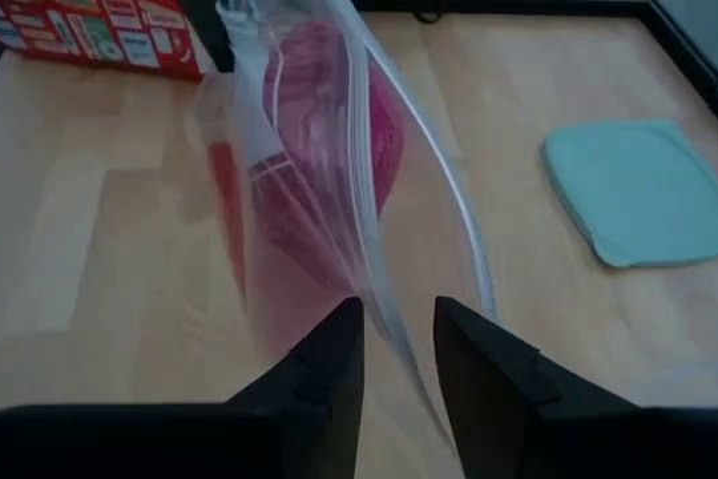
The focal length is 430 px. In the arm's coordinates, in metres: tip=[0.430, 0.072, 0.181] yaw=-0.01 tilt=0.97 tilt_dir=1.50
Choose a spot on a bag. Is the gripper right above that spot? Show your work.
Bag: pixel (346, 212)
Spot straight below the gripper: (350, 446)
Offset right in the image ≈ -0.014 m
Offset up in the image ≈ 0.025 m
Image right, in the arm's axes = (cos(yaw), sin(yaw)) = (cos(-0.01), sin(-0.01)) = (1.000, -0.010)
Image up, in the arm's axes = (-sin(yaw), cos(yaw)) = (0.010, 1.000)
Move = offset right × image right + offset up × image up = -0.014 × (1.000, -0.010) + 0.025 × (0.010, 1.000) = (-0.014, 0.025) m
Goal = tip + move = (0.430, 0.072) + (-0.014, 0.025) = (0.416, 0.097) m
Length of the move = √((-0.014)² + 0.025²) = 0.029 m
Lined up (within 0.02 m)? 0.029 ≥ 0.02, so no
